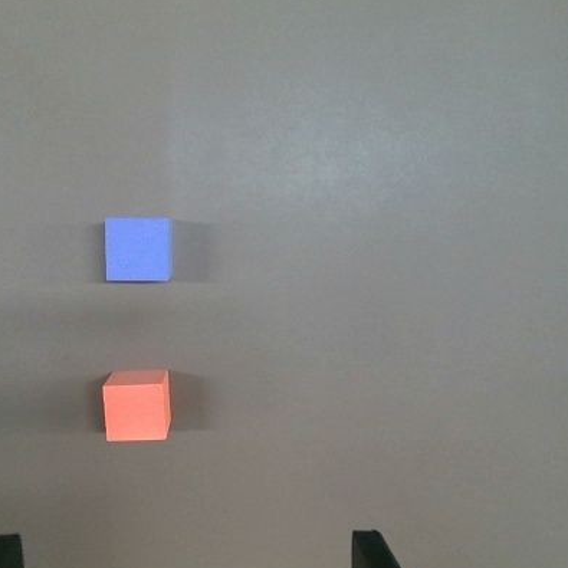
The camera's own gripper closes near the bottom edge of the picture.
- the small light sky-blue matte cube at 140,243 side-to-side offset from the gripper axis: Left 67 mm.
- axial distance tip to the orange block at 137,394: 401 mm.
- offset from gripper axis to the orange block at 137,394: Left 74 mm, then down 44 mm.
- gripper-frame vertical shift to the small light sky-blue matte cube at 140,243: Up 107 mm.
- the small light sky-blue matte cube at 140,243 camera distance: 533 mm.
